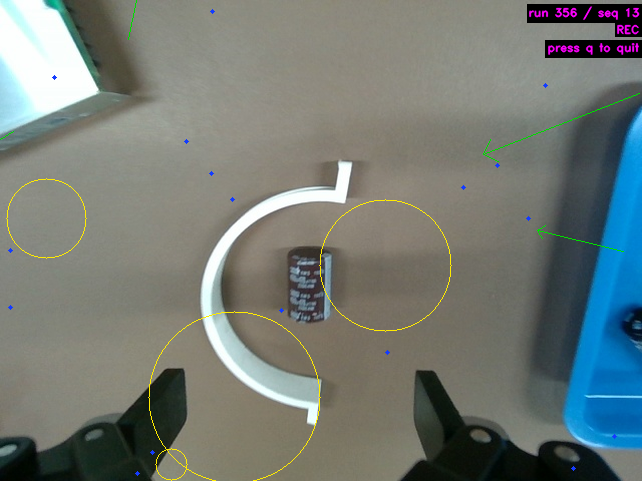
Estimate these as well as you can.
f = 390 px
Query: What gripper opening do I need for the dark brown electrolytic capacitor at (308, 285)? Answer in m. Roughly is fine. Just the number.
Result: 0.03
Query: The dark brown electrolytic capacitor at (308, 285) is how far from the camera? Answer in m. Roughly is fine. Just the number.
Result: 0.26
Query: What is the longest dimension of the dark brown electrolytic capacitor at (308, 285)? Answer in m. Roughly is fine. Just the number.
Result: 0.05
